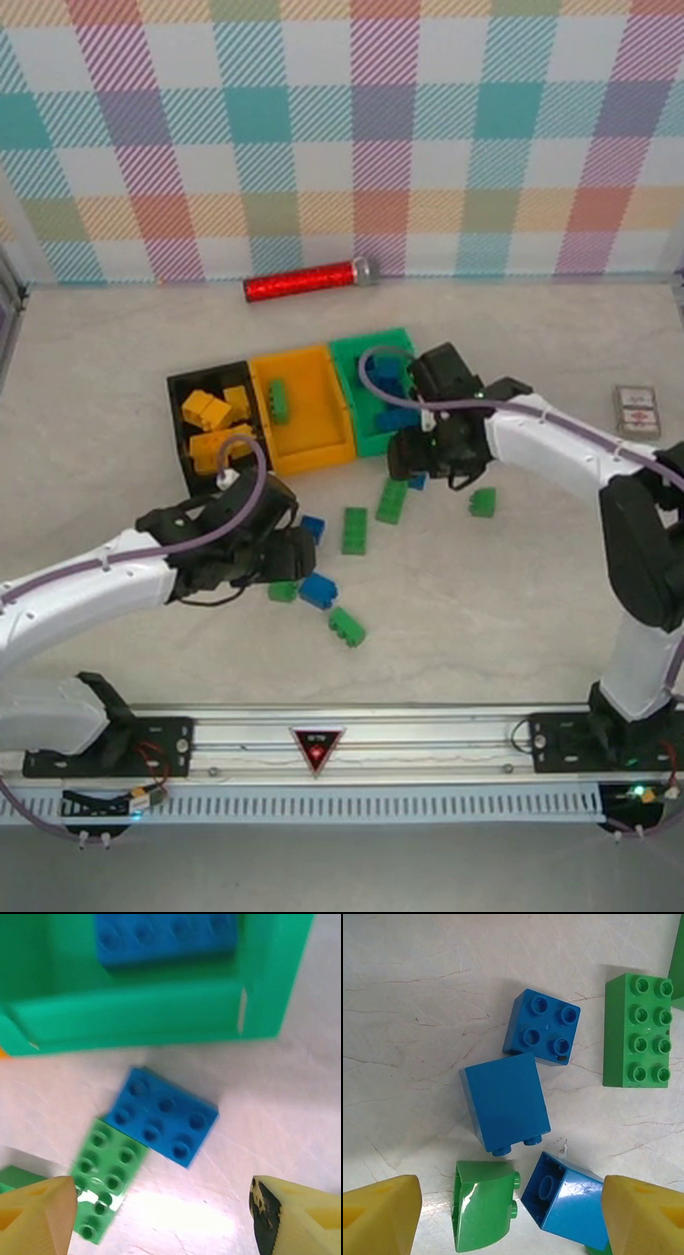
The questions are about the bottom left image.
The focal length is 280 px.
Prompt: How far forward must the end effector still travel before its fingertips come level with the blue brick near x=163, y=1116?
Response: 0.048 m

